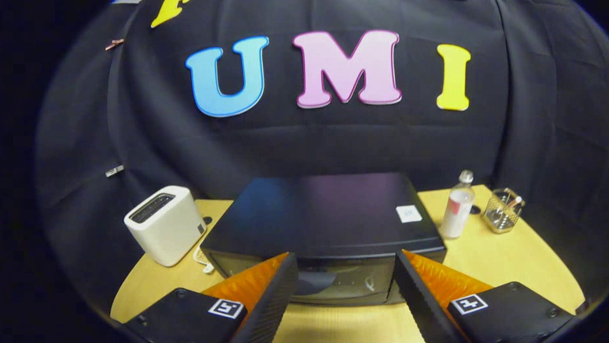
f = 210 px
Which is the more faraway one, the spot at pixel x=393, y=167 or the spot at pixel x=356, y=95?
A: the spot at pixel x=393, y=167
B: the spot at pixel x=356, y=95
A
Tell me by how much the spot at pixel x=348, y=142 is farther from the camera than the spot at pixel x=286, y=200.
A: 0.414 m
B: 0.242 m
A
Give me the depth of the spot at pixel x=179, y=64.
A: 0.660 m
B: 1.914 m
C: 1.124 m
A
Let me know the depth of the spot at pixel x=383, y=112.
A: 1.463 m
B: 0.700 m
B
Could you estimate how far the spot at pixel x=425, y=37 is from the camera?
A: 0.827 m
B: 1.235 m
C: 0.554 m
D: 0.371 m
C
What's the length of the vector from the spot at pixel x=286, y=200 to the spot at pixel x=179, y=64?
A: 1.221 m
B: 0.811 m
B
